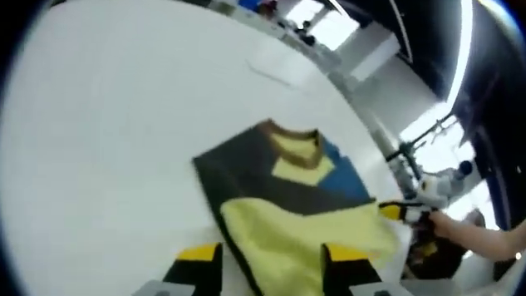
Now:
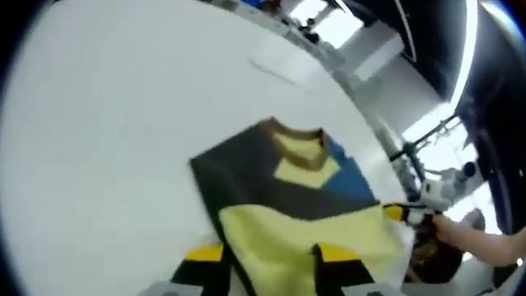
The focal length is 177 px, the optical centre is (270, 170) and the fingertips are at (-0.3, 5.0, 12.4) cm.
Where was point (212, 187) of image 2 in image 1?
[214, 184]
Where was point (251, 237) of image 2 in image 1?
[252, 227]
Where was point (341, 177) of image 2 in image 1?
[336, 175]
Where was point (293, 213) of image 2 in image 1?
[291, 208]
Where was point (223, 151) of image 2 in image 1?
[223, 151]
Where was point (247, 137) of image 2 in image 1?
[246, 138]
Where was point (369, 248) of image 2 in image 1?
[365, 243]
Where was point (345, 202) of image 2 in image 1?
[340, 199]
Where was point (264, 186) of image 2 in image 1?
[263, 183]
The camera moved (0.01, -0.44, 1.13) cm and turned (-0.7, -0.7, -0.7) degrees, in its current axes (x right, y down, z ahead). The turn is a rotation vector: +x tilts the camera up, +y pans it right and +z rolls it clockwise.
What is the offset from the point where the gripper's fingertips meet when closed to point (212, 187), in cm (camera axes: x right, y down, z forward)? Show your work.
In image 1: (214, 184)
Lens distortion: small
With the camera's turn undone = (214, 184) rotated by (0.7, 0.7, 0.7) degrees = (216, 181)
Parallax in y = 181 - 187 = -6 px, too small to triangulate
Depth by eye: about 13.5 cm
Right of the camera: about -4.6 cm
Down from the camera: about 1.3 cm
From the fingertips = (right, down, depth) - fingertips = (-4.6, 1.3, 13.5) - (-0.3, 5.0, 12.4) = (-4.3, -3.7, 1.1) cm
Between the fingers? no
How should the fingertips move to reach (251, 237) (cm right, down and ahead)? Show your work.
In image 1: (252, 227)
Lens distortion: small
With the camera's turn undone = (252, 227) rotated by (0.7, 0.7, 0.7) degrees = (254, 224)
Parallax in y = 224 - 237 = -13 px
Pixels from centre = 224 - 170 = 54 px
Depth = (focal length * move down - pixels from centre * move ahead) / parallax = (177 * (-0.44) - 54 * 1.13) / (-13) = (-77.88 - 61.02) / (-13) = -138.9 / (-13) = 10.7 cm
Right of the camera: about -1.2 cm
Down from the camera: about 4.2 cm
From the fingertips = (right, down, depth) - fingertips = (-1.2, 4.2, 10.7) - (-0.3, 5.0, 12.4) = (-0.9, -0.8, -1.7) cm
Between the fingers? yes
